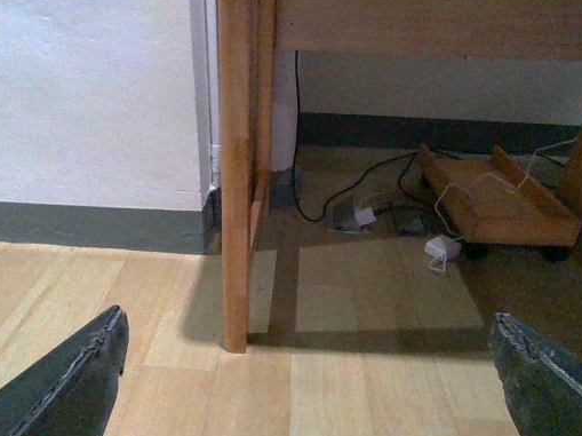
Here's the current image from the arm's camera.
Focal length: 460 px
Operator: What is the depth value of the surface at (79, 52) in centimeters? No need to be exact.
Robot: About 81 cm.
Operator: What is the depth value of the surface at (508, 369) in centimeters? No need to be exact.
Robot: About 9 cm.
Operator: What is the depth value of the surface at (197, 267) in centimeters? No need to be exact.
Robot: About 96 cm.
